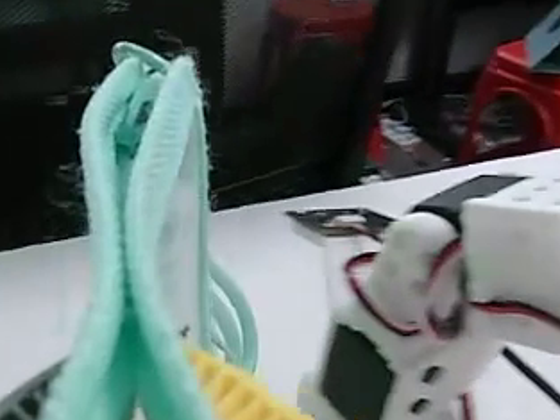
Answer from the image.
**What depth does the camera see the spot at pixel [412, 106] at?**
223.3 cm

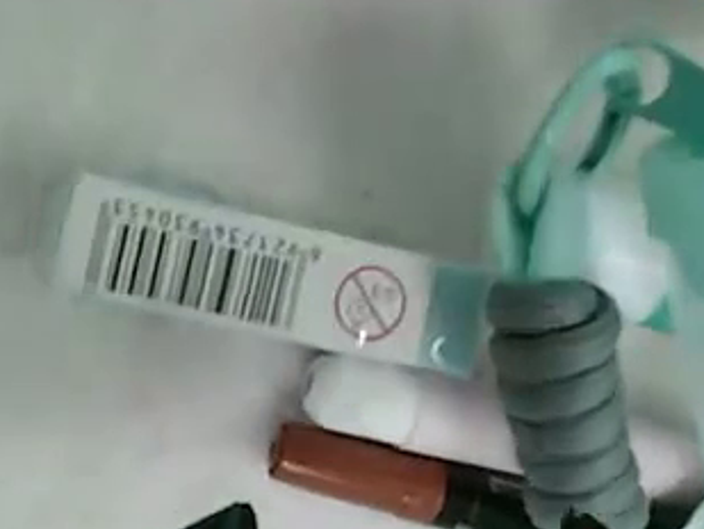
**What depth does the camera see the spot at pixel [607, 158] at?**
15.7 cm

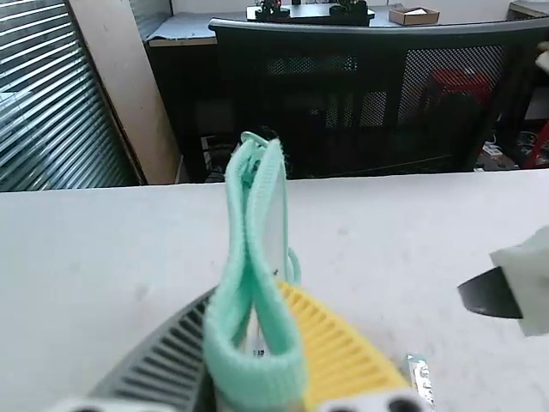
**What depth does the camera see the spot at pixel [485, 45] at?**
49.6 cm

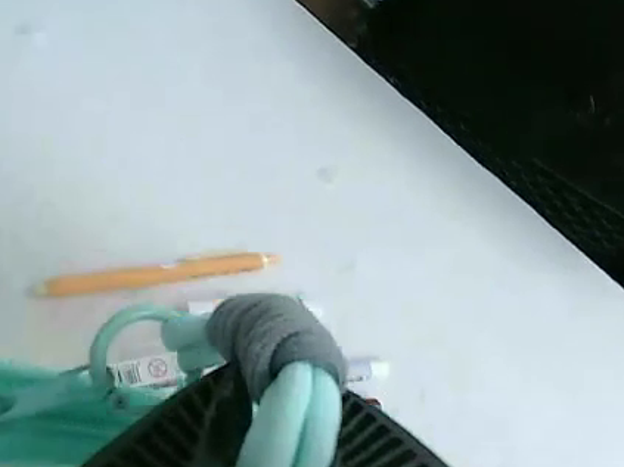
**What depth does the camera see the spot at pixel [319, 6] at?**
138.4 cm

